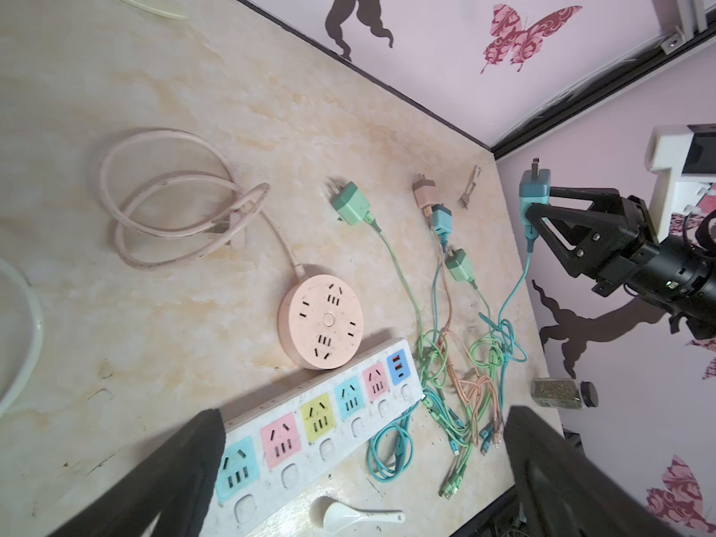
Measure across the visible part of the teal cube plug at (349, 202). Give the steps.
Real span ≈ 4.8 cm
Opposite edges: (341, 191), (363, 219)
Apparent span = √((363 - 341)² + (219 - 191)²) = 36 px
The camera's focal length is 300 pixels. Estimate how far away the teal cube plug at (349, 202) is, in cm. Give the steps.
Distance from the camera = focal length × real span / apparent span = 300 × 4.8 / 36 = 40.0 cm
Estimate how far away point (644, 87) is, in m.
0.674
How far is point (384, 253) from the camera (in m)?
0.477
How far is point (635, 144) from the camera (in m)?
0.678
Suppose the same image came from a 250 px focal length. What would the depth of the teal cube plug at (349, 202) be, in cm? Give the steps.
Distance from the camera = focal length × real span / apparent span = 250 × 4.8 / 36 = 33.3 cm
